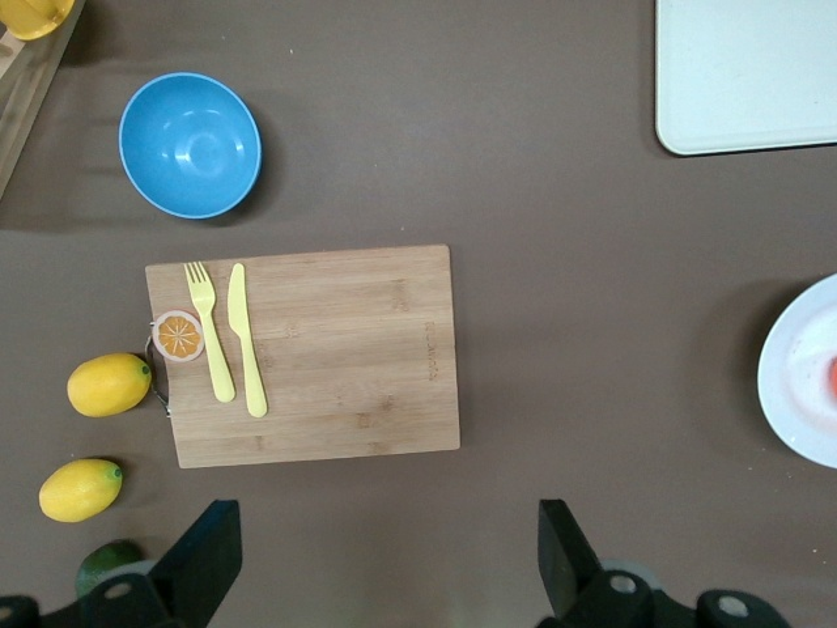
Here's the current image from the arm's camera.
Would you be wrong to say the orange at x=178, y=332 is in neither the centre nor the left of the picture?
Answer:
yes
A case fits the cutting board at x=353, y=326 snugly. Would there be room to spare if the orange at x=178, y=332 were put in it instead?
Answer:
yes
A snug case is made for the cutting board at x=353, y=326 and another for the orange at x=178, y=332. Which case should the gripper reach for to store the orange at x=178, y=332, the smaller box or the bigger box?
Answer:
the smaller box
